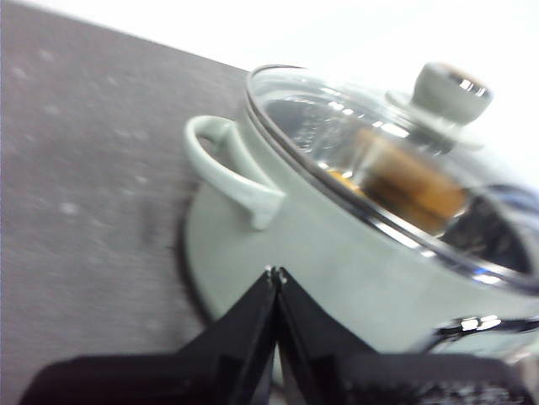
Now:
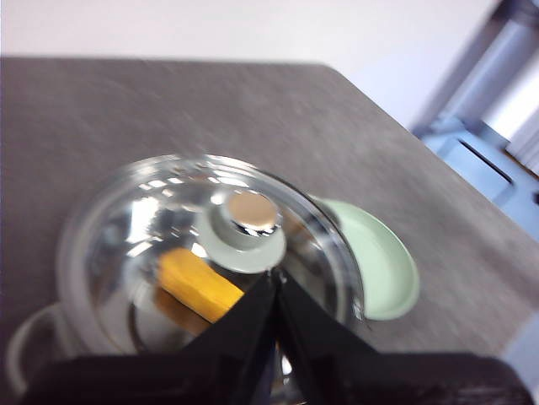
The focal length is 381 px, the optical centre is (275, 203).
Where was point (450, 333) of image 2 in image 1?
out of view
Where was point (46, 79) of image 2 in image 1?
[212, 74]
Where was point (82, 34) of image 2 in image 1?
[249, 52]
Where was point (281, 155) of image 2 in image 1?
hidden
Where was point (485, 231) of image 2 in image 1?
out of view
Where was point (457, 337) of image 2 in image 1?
out of view
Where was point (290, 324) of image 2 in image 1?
on the gripper
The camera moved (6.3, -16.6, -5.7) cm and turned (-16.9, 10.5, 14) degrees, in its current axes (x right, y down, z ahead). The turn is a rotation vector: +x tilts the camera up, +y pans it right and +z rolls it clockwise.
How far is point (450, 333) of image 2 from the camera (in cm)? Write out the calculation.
Match in image 1: out of view, so can't triangulate
Estimated depth: about 52.7 cm
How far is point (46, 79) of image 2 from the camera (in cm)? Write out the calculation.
Match in image 1: (212, 74)
Lens distortion: small
Corrected for the turn = (212, 74) rotated by (16.9, -10.5, -14) degrees = (68, -48)
Parallax in y = -48 - 79 = -127 px
Pixels from centre = -48 - 203 = -251 px
Depth = (focal length * move down - pixels from centre * move ahead) / parallax = (381 * (-16.6) - (-251) * (-5.7)) / (-127) = (-6324.6 - 1430.7) / (-127) = -7755.3 / (-127) = 61.1 cm
